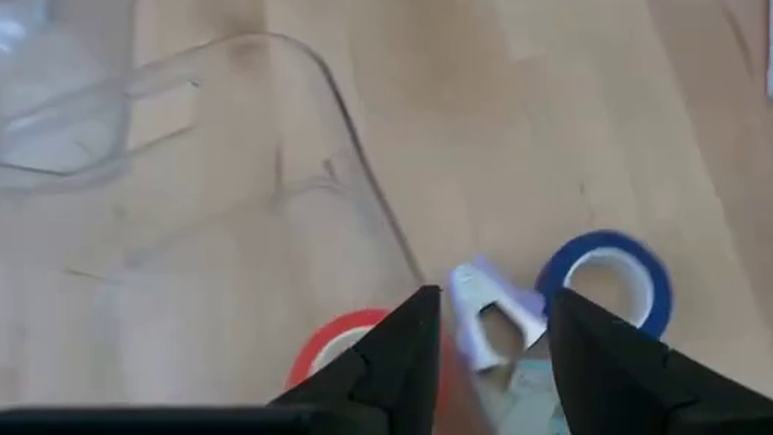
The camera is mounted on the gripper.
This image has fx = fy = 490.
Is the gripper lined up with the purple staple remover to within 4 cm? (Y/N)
N

